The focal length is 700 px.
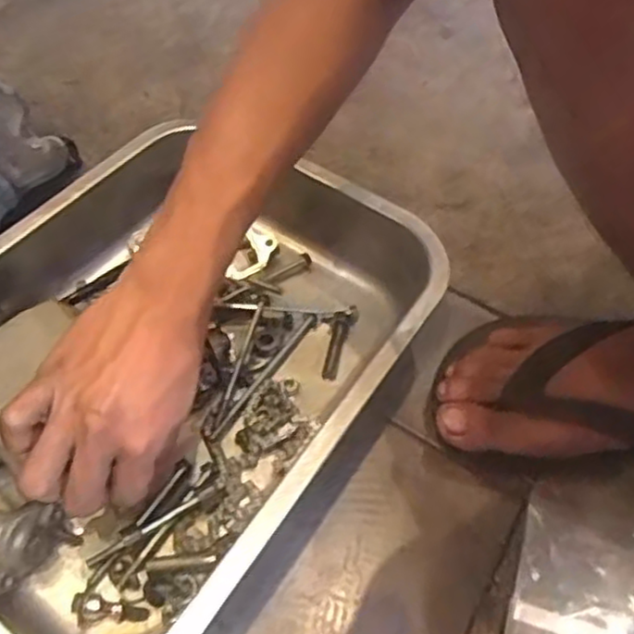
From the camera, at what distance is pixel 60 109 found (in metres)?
0.66

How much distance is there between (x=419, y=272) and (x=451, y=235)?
0.09m

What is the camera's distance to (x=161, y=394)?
14.49 inches

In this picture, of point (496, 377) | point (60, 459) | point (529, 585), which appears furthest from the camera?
point (496, 377)

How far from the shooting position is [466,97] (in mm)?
706

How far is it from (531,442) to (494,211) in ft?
0.76

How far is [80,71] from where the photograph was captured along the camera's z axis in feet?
2.32

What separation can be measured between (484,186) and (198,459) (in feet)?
1.13

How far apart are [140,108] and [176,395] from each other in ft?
1.30

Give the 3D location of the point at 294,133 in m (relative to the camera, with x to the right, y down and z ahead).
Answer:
(-0.012, -0.103, 0.382)

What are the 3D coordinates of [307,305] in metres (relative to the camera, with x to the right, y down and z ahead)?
(-0.007, -0.011, 0.547)

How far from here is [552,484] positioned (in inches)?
17.79

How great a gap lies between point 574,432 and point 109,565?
280mm

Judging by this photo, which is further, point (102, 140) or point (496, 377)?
point (102, 140)

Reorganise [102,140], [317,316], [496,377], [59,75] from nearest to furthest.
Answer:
[496,377] < [317,316] < [102,140] < [59,75]

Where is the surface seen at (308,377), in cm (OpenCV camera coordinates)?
(-0.6, 3.9, 49.4)

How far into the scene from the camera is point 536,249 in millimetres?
573

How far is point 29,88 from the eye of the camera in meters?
0.69

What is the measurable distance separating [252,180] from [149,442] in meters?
0.15

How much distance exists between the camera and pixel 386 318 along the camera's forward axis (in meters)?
0.52

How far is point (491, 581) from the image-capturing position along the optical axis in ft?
1.39

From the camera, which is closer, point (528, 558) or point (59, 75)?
point (528, 558)

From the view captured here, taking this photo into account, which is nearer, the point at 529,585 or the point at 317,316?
the point at 529,585
